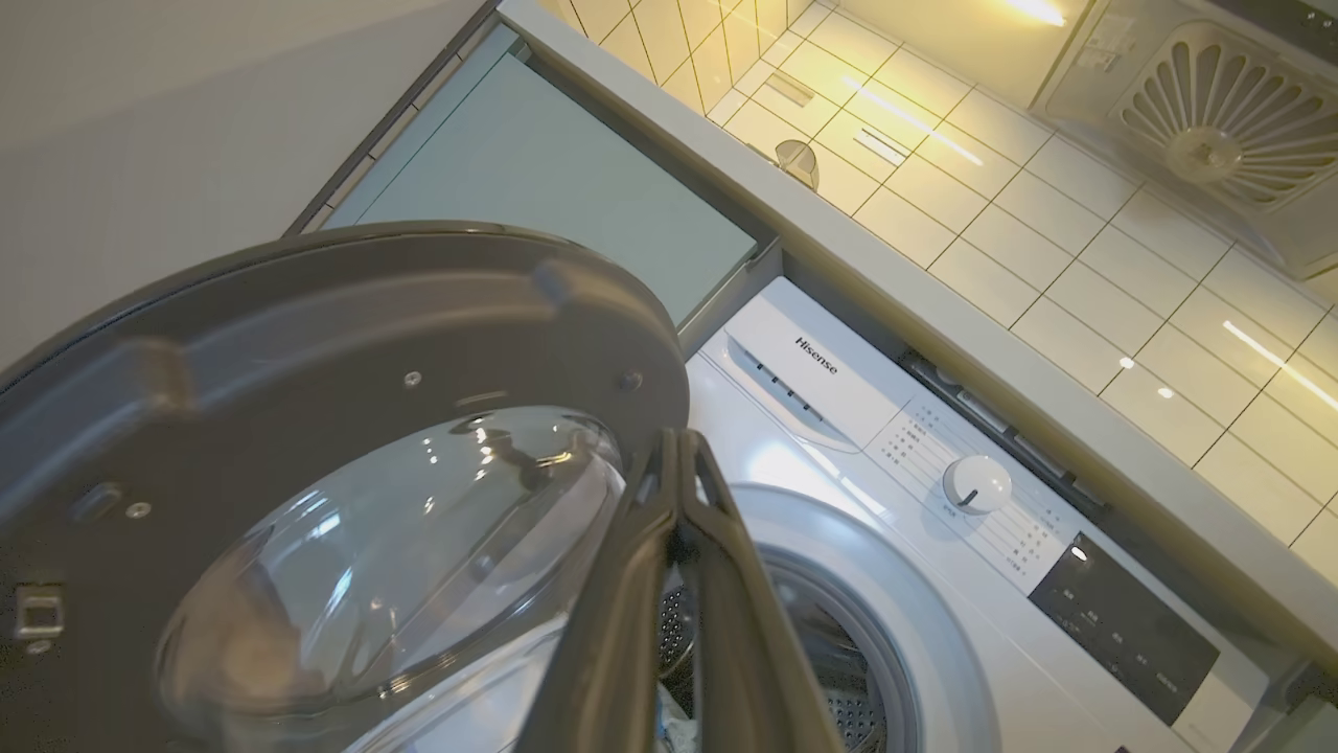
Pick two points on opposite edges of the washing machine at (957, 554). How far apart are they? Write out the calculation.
Actual span: about 23.0 cm
Edge pixels: (867, 660), (1029, 472)
Apparent span = sqrt((1029 - 867)^2 + (660 - 472)^2) = 248 px
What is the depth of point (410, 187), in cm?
71.7
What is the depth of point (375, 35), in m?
0.713
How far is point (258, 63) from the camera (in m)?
0.641
